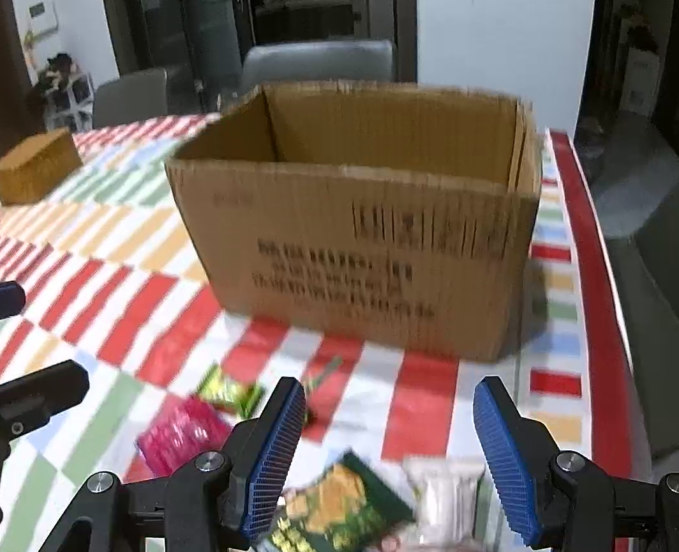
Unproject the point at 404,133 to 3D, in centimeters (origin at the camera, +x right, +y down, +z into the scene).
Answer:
(5.3, -12.1, 31.6)

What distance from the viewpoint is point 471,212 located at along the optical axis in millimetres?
181

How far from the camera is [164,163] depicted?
23.8 centimetres

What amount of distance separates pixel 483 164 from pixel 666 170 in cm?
252.4

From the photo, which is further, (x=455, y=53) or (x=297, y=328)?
(x=455, y=53)

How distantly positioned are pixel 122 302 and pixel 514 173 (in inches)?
15.62

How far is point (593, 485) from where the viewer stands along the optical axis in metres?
0.06

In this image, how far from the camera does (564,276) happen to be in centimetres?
32.2

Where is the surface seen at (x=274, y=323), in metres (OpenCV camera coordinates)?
(-0.055, 0.040, 0.328)

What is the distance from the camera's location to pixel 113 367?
31.2 centimetres

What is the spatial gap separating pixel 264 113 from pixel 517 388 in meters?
0.32

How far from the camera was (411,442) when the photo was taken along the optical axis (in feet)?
0.78

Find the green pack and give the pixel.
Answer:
(343, 517)

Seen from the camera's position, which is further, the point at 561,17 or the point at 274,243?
the point at 561,17

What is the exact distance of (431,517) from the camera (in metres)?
0.18

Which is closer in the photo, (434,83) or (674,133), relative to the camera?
(434,83)

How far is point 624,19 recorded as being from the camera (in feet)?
7.13

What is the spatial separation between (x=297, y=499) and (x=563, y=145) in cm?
58.5

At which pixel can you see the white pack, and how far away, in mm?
(445,498), 184 mm
